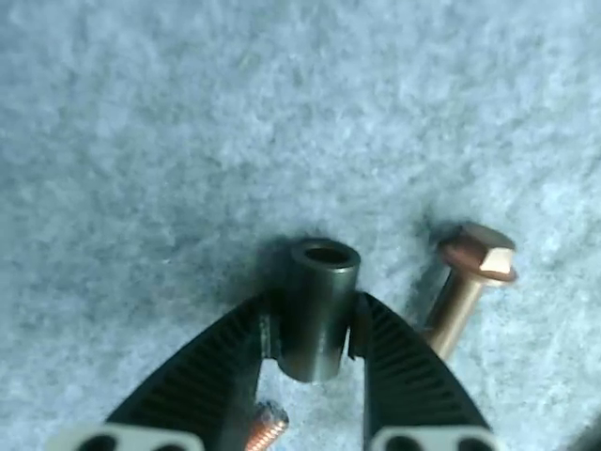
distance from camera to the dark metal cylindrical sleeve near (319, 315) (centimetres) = 10.3
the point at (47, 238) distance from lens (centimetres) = 10.4
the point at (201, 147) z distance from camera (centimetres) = 10.1
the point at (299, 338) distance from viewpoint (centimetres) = 10.7
